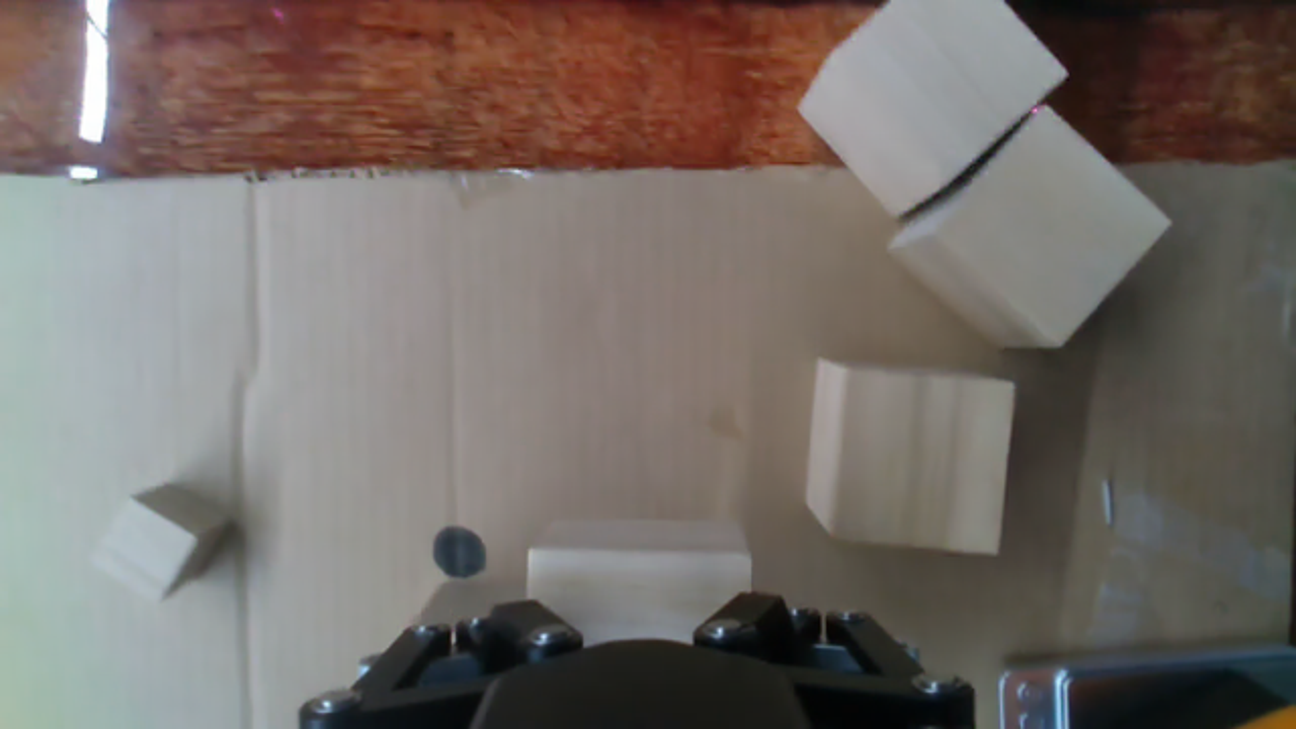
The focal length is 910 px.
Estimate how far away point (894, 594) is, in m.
0.386
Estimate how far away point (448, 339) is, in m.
0.379
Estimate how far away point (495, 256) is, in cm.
37.8
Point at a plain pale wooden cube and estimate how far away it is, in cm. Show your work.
Position in the image: (912, 428)
Edges: (811, 448), (1005, 468)
Apparent size = sqrt((1005 - 811)**2 + (468 - 448)**2) = 195 px
True size ~ 7.1 cm
Distance = focal length * true size / apparent size = 910 * 7.1 / 195 = 33.1 cm
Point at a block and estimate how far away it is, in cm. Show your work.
Position in the image: (1023, 250)
Edges: (958, 312), (1102, 158)
Apparent size = sqrt((1102 - 958)**2 + (312 - 158)**2) = 211 px
True size ~ 7.6 cm
Distance = focal length * true size / apparent size = 910 * 7.6 / 211 = 32.8 cm
